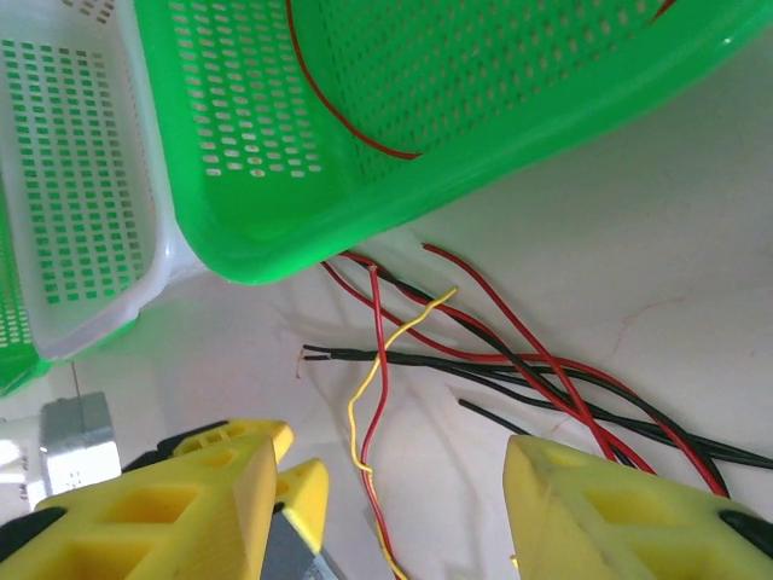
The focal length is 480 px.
Question: Determine the axial distance between the fingertips and the green basket near (487, 85). Use millimetres. Number only.
Answer: 175

Question: Is the green basket near (487, 85) left or right of the gripper, and by how much, in millimetres?
Answer: right by 46

Question: need the TCP aimed at the green basket near (487, 85), camera frame up or down?
Answer: up

Question: How far away from the fingertips is the white basket near (98, 241), in millimetres? Number only.
Answer: 433

